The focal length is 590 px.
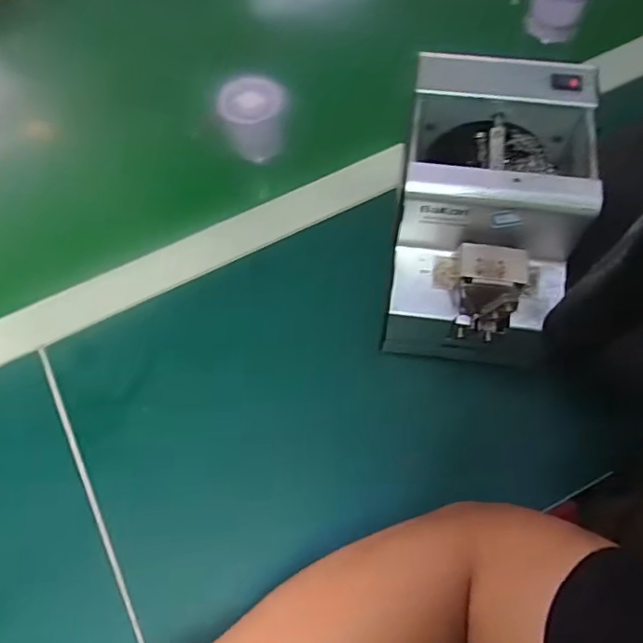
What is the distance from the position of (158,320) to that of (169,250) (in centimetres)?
6.9

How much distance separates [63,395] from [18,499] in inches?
3.29

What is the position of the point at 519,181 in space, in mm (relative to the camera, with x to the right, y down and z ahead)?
(124, -88, 367)

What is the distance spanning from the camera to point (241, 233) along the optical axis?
1.701 feet

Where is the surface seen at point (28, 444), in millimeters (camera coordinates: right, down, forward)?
(-231, 96, 462)

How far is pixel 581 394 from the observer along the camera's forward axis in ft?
1.272

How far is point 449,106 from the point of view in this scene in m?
0.419

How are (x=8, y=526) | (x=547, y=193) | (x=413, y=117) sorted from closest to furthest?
(x=547, y=193) → (x=413, y=117) → (x=8, y=526)

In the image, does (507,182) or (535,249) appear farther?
(535,249)

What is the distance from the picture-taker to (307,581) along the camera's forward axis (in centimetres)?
35.0

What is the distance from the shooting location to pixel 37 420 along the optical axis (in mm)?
468

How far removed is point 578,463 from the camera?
1.353ft

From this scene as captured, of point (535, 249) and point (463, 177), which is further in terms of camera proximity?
point (535, 249)

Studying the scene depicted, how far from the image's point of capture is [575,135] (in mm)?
407

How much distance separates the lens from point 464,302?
1.325 ft

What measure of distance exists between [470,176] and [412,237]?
0.201 ft

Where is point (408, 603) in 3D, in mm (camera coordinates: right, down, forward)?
(49, 157, 328)

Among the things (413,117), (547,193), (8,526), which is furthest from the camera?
(8,526)

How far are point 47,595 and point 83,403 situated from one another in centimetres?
14.1

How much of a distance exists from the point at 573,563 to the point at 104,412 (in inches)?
13.80

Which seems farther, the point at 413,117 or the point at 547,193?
the point at 413,117

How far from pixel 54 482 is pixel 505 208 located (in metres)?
0.385

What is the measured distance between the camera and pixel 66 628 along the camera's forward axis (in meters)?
0.414
